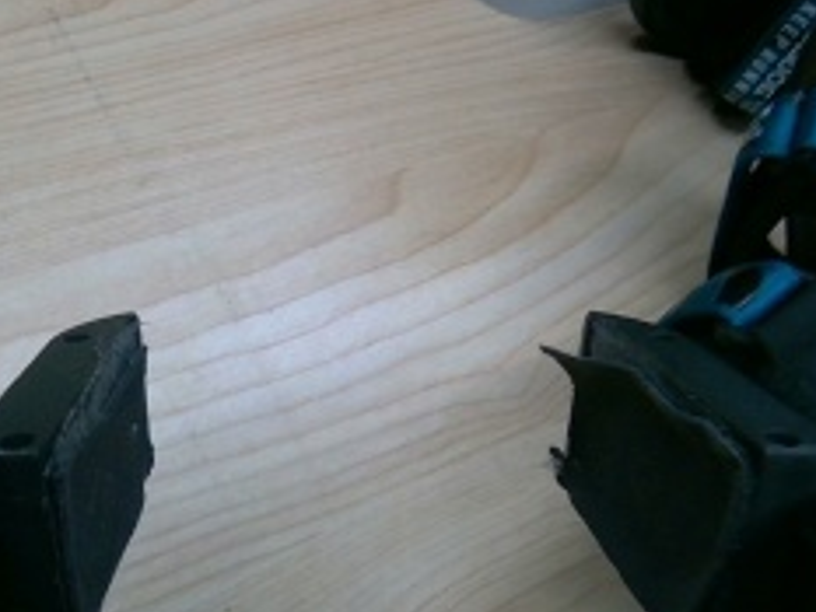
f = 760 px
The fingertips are 7 centimeters off the tabletop.
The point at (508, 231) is 0 centimeters above the tabletop.
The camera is 16 centimeters above the tabletop.
